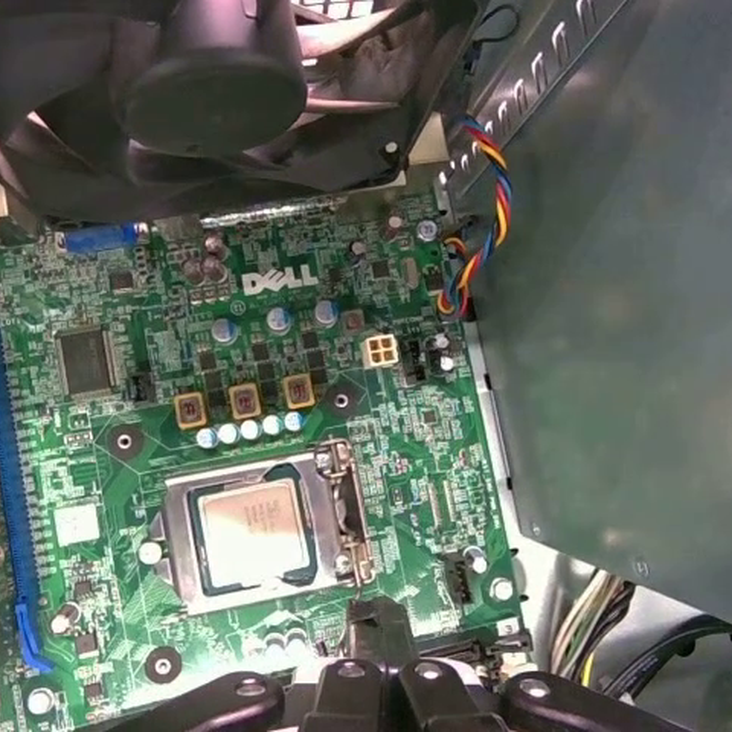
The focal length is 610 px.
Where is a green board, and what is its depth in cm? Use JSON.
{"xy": [124, 305], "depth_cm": 20.8}
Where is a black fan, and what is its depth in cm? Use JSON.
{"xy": [115, 110], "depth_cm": 11.1}
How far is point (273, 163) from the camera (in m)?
0.16
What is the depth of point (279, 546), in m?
0.20
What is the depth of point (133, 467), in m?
0.20
